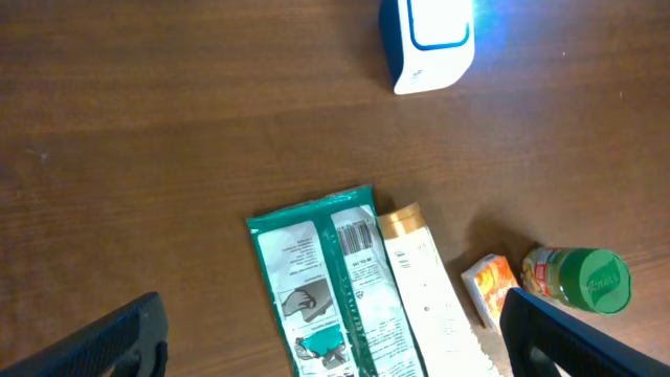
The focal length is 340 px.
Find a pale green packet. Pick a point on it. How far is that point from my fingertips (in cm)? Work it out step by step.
Where the fingertips would meet: at (333, 309), depth ≈ 9.5 cm
Pale green packet: at (340, 317), depth ≈ 35.3 cm
Forward = object depth - fingertip depth = 35.3 - 9.5 = 25.8 cm
Right of the fingertips ≈ 0.5 cm
Down from the fingertips ≈ 10.0 cm
Distance = sqrt(forward^2 + right^2 + down^2) = sqrt(25.8^2 + 0.5^2 + 10.0^2) = 27.7 cm
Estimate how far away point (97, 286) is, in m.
0.326
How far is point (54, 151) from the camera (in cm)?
33.6
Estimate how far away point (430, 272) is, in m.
0.356
